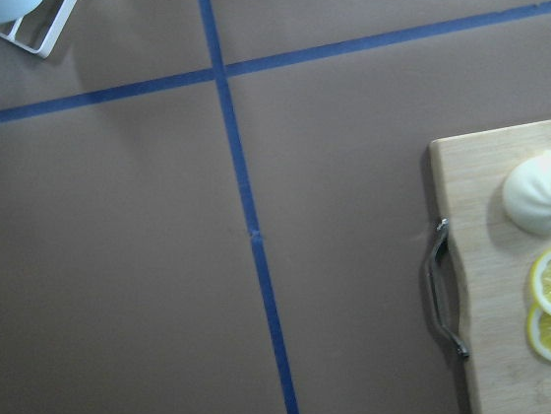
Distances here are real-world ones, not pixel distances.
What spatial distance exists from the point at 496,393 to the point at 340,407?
12.5 cm

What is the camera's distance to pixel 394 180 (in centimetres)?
38.1

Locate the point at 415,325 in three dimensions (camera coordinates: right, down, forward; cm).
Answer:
(11.7, 9.9, 38.3)

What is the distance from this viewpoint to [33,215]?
363 mm

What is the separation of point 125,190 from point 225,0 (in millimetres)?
173

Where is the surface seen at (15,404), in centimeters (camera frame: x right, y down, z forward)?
(-21.3, 16.2, 36.4)

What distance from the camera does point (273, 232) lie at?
0.375m

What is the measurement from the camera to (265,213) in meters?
0.375

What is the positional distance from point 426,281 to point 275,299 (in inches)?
4.96

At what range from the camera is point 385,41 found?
1.244ft

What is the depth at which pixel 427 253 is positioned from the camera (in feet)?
1.257

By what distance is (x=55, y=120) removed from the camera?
363 millimetres

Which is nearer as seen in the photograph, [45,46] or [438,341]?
[45,46]

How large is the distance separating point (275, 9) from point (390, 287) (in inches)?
9.65

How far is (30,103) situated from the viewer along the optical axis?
36.2cm

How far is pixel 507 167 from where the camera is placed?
0.369 m

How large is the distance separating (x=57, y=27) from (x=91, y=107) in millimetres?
68

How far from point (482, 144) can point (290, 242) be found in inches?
6.72

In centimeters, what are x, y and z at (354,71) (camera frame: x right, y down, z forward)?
(6.4, -11.0, 37.8)
